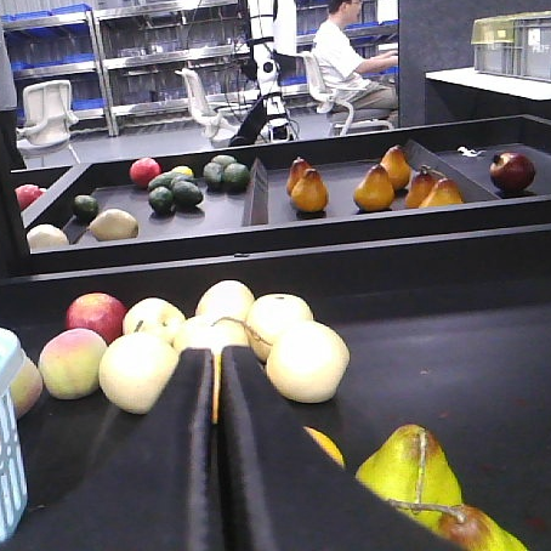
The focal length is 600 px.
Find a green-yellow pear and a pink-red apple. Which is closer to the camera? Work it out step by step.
Green-yellow pear: at (407, 471), depth ≈ 40.8 cm
Pink-red apple: at (70, 357), depth ≈ 65.4 cm
Depths: 40.8 < 65.4
Closer to the camera: green-yellow pear
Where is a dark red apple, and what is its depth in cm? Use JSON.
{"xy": [512, 171], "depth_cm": 114.0}
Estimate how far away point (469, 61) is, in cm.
293.8
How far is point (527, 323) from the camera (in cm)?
71.0
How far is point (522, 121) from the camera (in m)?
1.529
